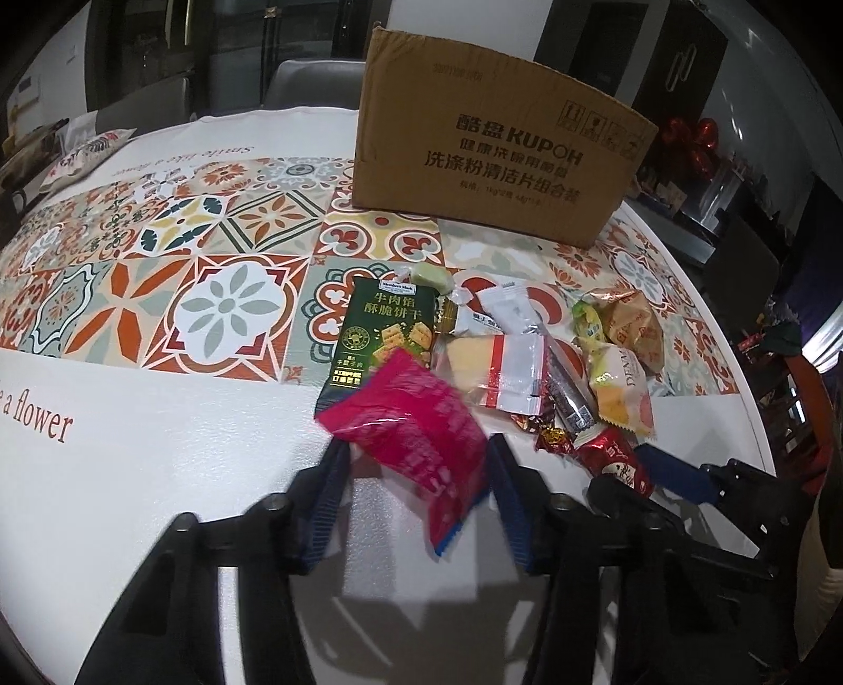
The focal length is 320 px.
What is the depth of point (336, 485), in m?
0.10
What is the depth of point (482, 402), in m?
0.14
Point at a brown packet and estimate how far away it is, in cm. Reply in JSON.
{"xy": [630, 322], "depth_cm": 18.2}
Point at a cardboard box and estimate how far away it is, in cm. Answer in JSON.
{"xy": [467, 131], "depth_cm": 18.6}
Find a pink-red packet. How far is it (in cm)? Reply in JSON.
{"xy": [405, 417], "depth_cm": 10.8}
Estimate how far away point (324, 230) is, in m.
0.22
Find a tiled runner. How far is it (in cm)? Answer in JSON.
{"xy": [217, 267], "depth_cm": 18.3}
